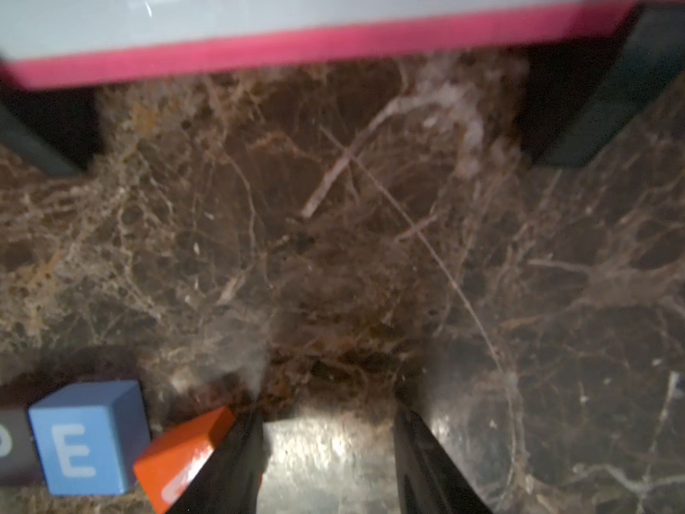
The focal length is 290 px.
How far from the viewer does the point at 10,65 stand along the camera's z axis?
0.062m

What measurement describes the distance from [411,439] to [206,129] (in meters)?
0.104

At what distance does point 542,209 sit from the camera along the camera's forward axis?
0.088m

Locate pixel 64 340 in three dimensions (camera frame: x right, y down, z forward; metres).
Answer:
(-0.103, 0.029, 0.099)

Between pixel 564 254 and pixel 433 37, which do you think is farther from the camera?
pixel 564 254

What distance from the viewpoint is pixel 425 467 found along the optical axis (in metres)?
0.069

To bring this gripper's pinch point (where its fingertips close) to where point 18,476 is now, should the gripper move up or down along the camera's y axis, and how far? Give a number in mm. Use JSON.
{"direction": "down", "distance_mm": 18}

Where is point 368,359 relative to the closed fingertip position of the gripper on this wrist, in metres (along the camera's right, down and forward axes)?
(0.014, -0.021, 0.001)

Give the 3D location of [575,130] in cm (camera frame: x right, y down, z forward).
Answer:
(5.0, -2.5, 6.7)

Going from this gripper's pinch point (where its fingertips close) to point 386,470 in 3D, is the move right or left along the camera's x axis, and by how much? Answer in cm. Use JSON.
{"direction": "right", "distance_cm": 2.1}

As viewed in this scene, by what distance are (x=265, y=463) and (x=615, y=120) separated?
13.3 centimetres

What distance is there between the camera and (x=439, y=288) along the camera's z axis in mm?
92

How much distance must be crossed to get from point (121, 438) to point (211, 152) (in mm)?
92

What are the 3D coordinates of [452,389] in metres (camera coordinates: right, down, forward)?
(0.035, 0.040, 0.096)

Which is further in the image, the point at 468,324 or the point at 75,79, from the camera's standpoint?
the point at 468,324

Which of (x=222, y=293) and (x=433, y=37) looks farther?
(x=222, y=293)

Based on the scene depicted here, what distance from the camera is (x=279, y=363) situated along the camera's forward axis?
3.81 inches

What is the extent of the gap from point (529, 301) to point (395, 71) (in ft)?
0.246

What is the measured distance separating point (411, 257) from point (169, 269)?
80mm

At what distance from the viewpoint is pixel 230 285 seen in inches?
3.71

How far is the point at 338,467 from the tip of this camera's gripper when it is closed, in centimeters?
1.8

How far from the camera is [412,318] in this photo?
0.305 ft

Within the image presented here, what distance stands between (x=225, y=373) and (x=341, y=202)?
2.67 inches

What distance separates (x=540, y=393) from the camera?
0.095m

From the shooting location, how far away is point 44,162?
7.7cm
